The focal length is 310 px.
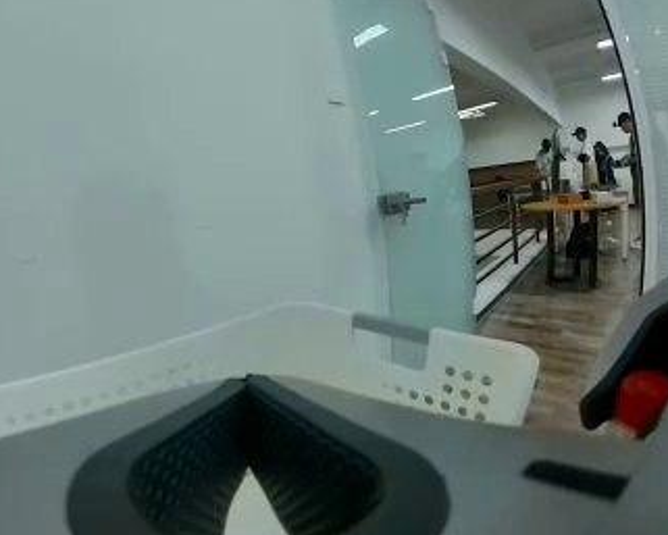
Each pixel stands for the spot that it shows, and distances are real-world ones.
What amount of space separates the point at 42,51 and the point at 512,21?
4166 mm

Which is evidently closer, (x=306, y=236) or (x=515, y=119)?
(x=306, y=236)

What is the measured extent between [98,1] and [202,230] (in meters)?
0.69

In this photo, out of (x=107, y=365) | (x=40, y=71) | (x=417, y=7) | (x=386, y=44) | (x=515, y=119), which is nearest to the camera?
(x=107, y=365)

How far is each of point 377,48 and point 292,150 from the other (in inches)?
28.20

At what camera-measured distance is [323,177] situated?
107.6 cm

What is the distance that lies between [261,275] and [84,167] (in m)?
0.57

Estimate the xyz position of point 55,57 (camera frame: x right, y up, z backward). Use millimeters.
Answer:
(-621, 483, -432)

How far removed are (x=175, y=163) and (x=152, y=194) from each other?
0.342 feet

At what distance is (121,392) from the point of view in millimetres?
243

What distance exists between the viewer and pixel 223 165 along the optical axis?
2.614ft

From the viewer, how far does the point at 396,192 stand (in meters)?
1.27

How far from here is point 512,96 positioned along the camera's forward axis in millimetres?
3899

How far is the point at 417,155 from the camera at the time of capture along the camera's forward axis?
143.7cm

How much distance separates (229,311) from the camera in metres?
0.86

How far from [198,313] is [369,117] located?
98.0cm

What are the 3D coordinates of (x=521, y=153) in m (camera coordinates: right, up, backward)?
(3.146, 1.740, -4.843)

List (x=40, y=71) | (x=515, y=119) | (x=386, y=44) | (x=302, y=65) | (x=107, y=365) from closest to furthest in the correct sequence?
(x=107, y=365) < (x=40, y=71) < (x=302, y=65) < (x=386, y=44) < (x=515, y=119)

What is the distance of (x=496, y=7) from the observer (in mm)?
2512

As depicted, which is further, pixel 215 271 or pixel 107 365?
pixel 215 271

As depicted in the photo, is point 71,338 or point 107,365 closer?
point 107,365

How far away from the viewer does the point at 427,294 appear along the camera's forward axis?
157.5cm

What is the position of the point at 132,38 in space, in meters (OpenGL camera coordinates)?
(-0.489, 0.588, -0.556)
